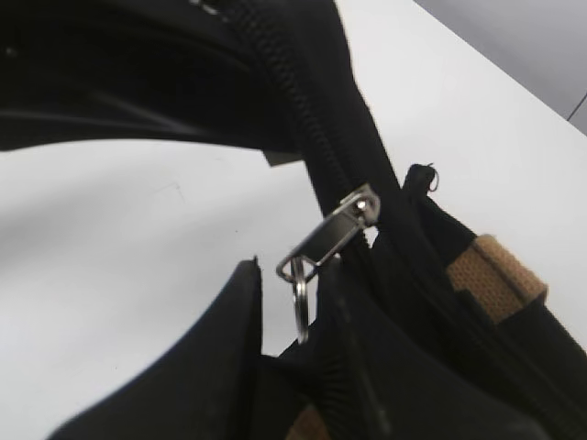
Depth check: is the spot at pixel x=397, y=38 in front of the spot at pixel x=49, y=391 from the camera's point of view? No.
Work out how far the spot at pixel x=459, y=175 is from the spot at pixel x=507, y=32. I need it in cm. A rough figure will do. 22 cm.
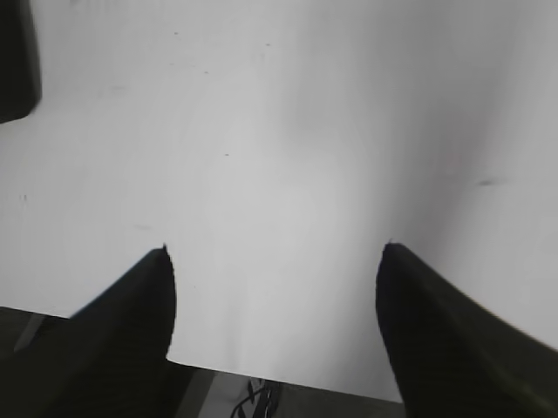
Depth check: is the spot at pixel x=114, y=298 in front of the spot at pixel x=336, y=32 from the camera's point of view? Yes.
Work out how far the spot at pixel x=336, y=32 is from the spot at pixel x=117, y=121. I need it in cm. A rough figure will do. 17 cm.
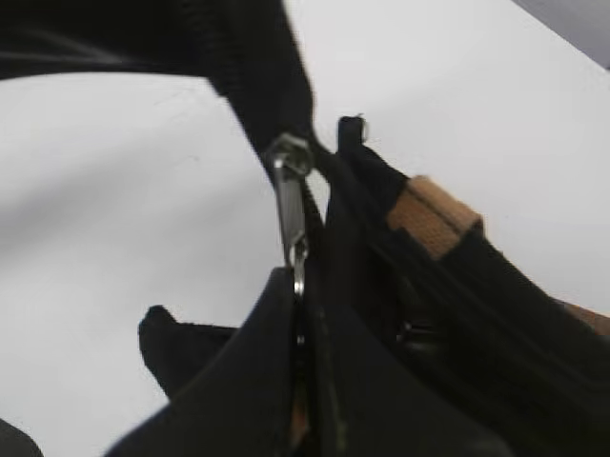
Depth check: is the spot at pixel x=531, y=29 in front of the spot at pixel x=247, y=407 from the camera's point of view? No.
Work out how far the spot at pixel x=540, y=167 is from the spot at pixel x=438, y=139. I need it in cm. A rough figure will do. 8 cm.
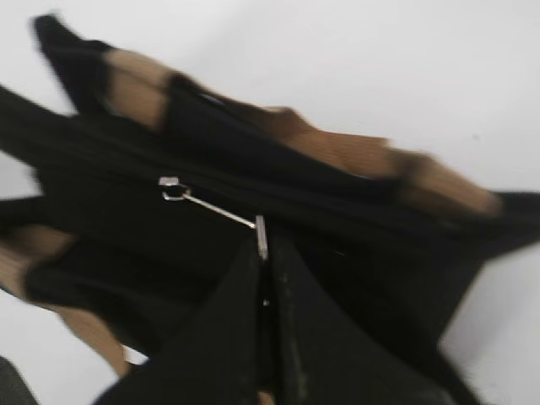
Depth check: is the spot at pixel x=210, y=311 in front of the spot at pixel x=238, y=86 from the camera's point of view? Yes.
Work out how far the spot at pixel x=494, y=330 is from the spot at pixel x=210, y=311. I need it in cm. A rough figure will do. 27 cm.
